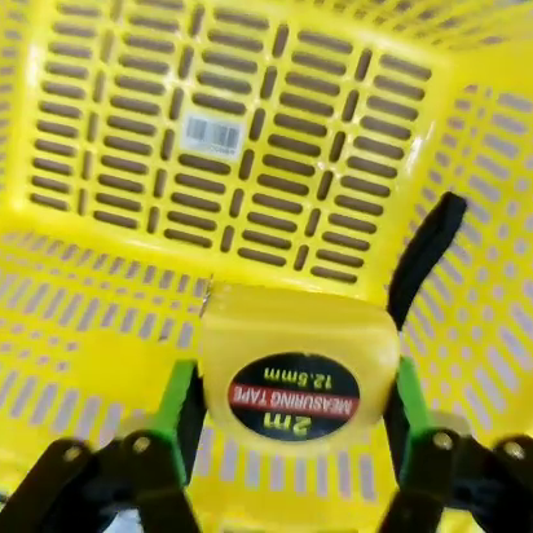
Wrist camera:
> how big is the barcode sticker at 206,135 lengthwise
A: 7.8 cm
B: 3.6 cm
B: 3.6 cm
